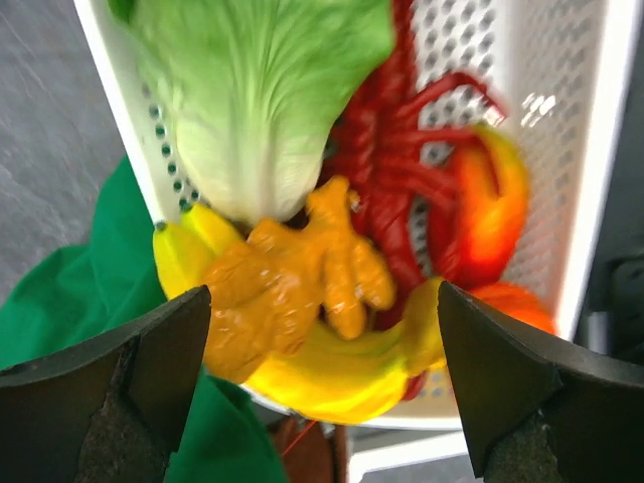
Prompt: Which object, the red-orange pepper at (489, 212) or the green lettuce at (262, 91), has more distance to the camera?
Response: The red-orange pepper.

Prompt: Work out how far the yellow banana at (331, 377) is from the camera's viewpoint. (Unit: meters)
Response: 0.229 m.

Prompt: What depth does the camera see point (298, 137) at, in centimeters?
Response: 20.4 cm.

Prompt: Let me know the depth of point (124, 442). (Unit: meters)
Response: 0.085 m.

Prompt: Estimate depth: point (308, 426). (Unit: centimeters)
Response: 33.8 cm.

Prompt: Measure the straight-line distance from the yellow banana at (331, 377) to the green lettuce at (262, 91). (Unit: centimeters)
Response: 15.9 cm.

